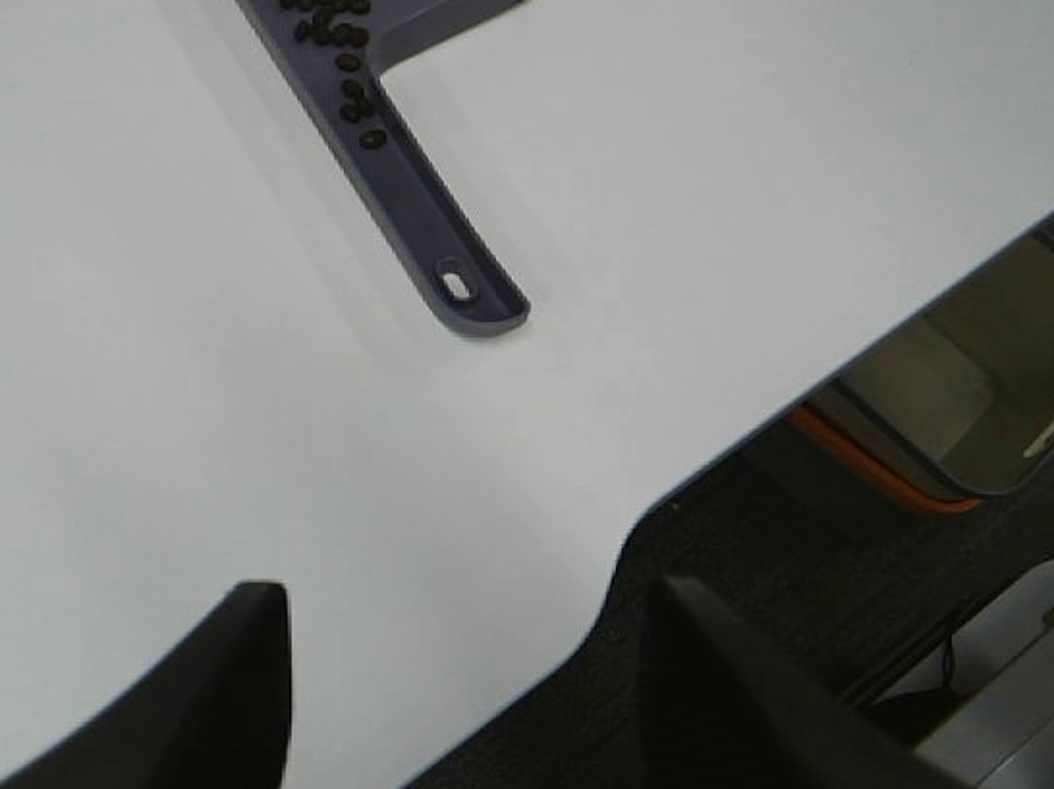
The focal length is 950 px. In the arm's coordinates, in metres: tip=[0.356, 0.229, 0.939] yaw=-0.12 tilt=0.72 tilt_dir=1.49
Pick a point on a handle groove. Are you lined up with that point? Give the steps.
Handle groove: at (360, 108)
Spot straight below the gripper: (462, 713)
Offset right in the picture ~ -0.047 m
Offset up in the picture ~ 0.248 m
Picture right, in the arm's axes = (cos(yaw), sin(yaw)) = (cos(-0.12), sin(-0.12)) = (0.993, -0.120)
Picture up, in the arm's axes = (-sin(yaw), cos(yaw)) = (0.120, 0.993)
Move = offset right * picture right + offset up * picture up = -0.047 * (0.993, -0.120) + 0.248 * (0.120, 0.993) = (-0.017, 0.252) m
Goal = tip + move = (0.356, 0.229) + (-0.017, 0.252) = (0.339, 0.481) m
Distance to move = sqrt((-0.017)**2 + 0.252**2) = 0.253 m
Lined up (within 0.02 m)? 0.253 >= 0.02, so no
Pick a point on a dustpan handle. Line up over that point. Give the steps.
Dustpan handle: at (456, 288)
Spot straight below the gripper: (462, 713)
Offset right in the picture ~ -0.004 m
Offset up in the picture ~ 0.162 m
Picture right, in the arm's axes = (cos(yaw), sin(yaw)) = (cos(-0.12), sin(-0.12)) = (0.993, -0.120)
Picture up, in the arm's axes = (-sin(yaw), cos(yaw)) = (0.120, 0.993)
Move = offset right * picture right + offset up * picture up = -0.004 * (0.993, -0.120) + 0.162 * (0.120, 0.993) = (0.015, 0.161) m
Goal = tip + move = (0.356, 0.229) + (0.015, 0.161) = (0.371, 0.390) m
Distance to move = sqrt(0.015**2 + 0.161**2) = 0.162 m
Already lined up (within 0.02 m)? 0.162 >= 0.02, so no
